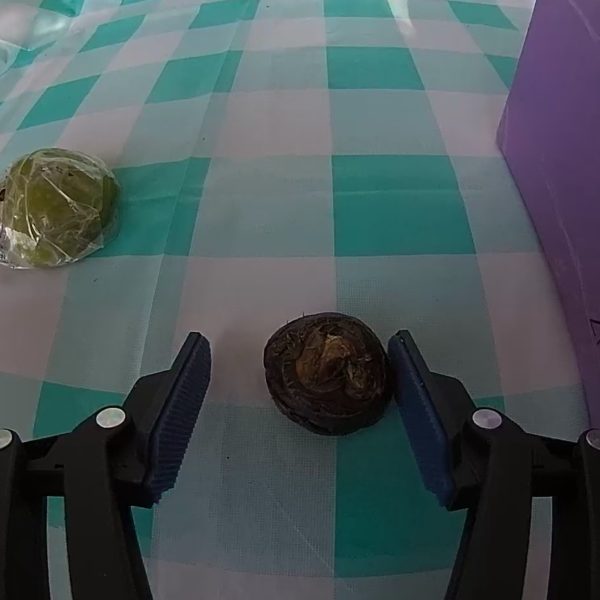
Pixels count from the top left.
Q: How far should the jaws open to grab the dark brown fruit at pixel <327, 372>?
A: Maybe 34 millimeters.
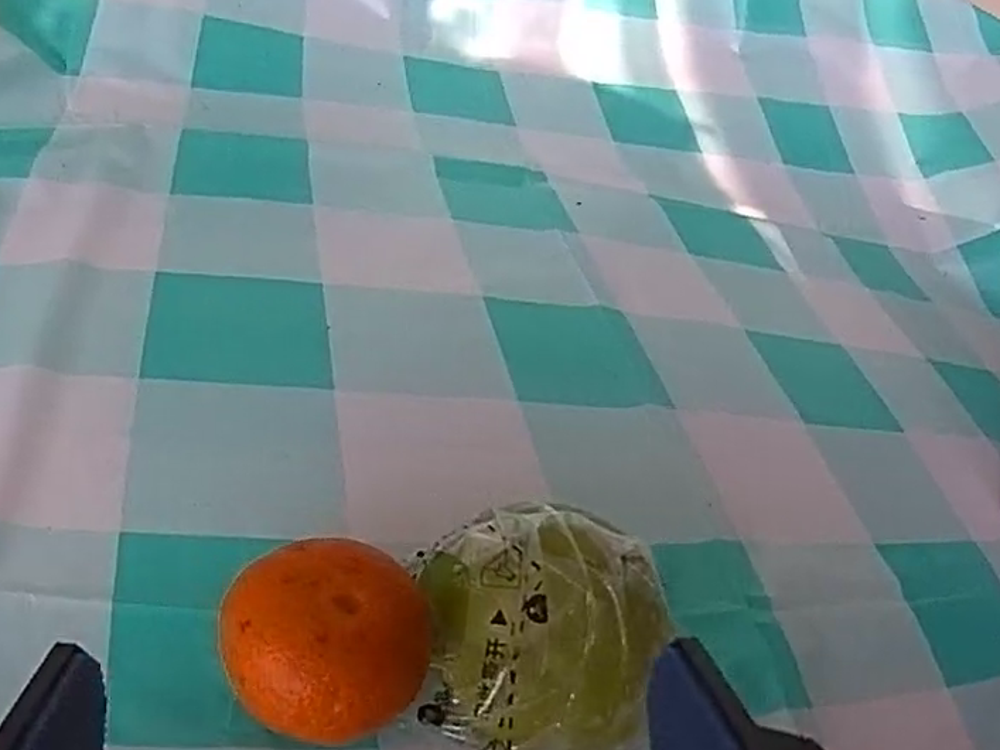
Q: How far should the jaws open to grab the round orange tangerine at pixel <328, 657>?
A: Maybe 41 millimeters.
